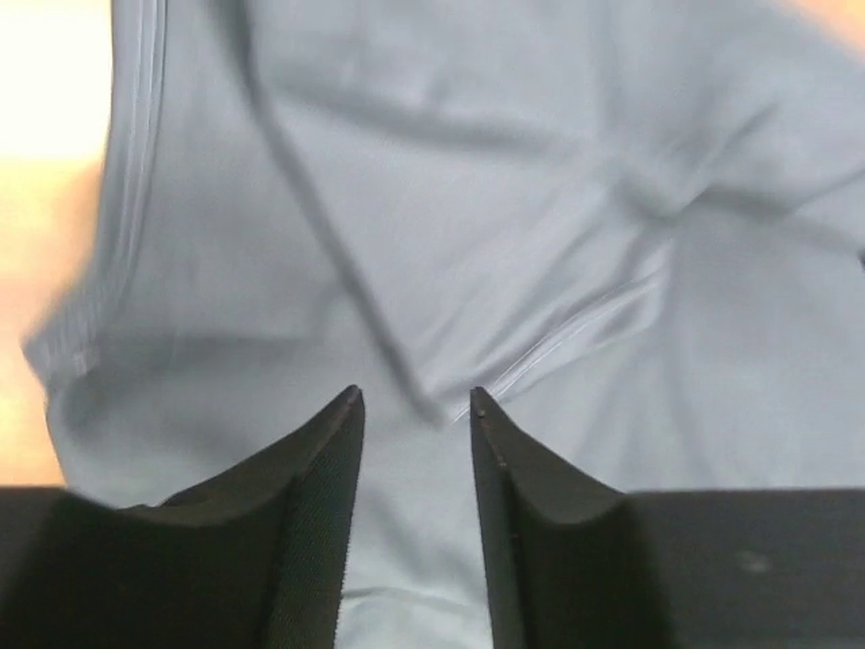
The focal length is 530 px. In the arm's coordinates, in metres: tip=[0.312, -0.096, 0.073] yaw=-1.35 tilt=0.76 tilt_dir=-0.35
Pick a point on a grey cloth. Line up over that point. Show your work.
Grey cloth: pixel (584, 208)
Spot straight below the gripper: (348, 346)
Error right in the picture: about 0.108 m
Error up in the picture: about 0.048 m
Picture right, in the arm's axes = (cos(yaw), sin(yaw)) = (cos(-1.35), sin(-1.35)) = (0.219, -0.976)
Picture up, in the arm's axes = (-sin(yaw), cos(yaw)) = (0.976, 0.219)
Move = error right * picture right + error up * picture up = 0.108 * (0.219, -0.976) + 0.048 * (0.976, 0.219) = (0.071, -0.095) m
Target = tip + move = (0.312, -0.096) + (0.071, -0.095) = (0.383, -0.191) m
Length of the move = sqrt(0.071^2 + (-0.095)^2) = 0.119 m
Lined up to begin with (within 0.02 m)? 0.119 >= 0.02, so no
